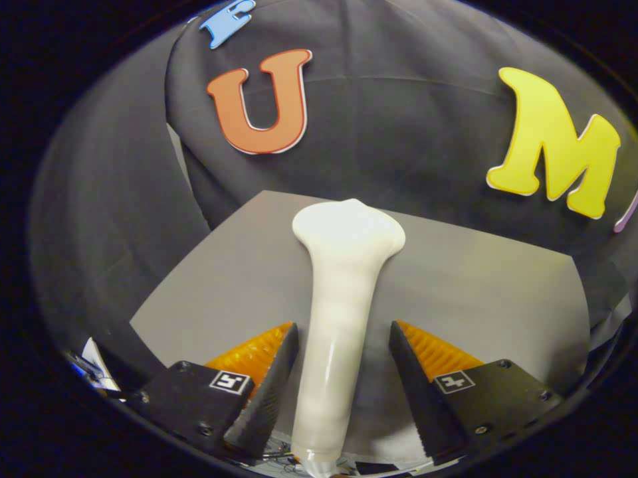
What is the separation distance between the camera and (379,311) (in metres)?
0.130

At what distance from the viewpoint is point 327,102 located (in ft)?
0.933

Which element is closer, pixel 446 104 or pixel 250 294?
pixel 250 294

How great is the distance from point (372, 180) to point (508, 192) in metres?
0.310

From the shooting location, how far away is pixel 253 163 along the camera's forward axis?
0.428 metres

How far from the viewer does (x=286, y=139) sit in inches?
14.23

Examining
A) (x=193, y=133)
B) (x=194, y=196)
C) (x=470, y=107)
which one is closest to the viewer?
(x=470, y=107)

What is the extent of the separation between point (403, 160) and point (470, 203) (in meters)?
0.189

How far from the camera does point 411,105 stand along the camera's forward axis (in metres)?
0.251

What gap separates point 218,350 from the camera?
0.377 feet

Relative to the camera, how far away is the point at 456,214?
1.318ft

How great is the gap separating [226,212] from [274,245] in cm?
48.4

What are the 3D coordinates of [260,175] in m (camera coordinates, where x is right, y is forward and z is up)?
(-0.135, 0.448, 0.161)

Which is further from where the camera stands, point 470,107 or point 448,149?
point 448,149

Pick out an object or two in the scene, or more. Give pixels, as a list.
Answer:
- garment steamer (341, 312)

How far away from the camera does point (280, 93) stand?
0.936 feet

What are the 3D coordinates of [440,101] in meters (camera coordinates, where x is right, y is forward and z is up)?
(0.186, 0.232, 0.262)

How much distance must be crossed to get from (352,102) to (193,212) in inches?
23.22
